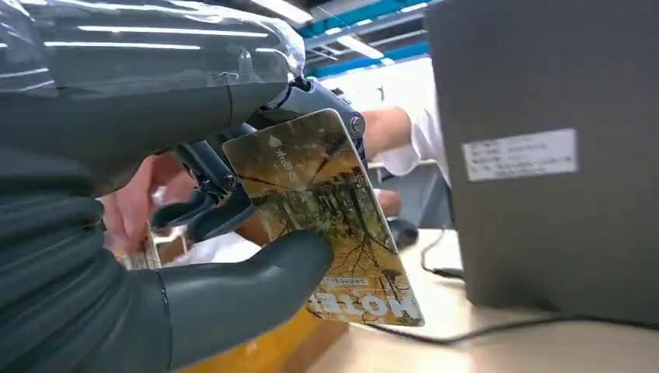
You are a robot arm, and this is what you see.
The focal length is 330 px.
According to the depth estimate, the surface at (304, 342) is 27.3 centimeters from the camera.
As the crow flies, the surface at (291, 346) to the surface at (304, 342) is 1.4 centimeters.
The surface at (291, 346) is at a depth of 26.3 centimeters.
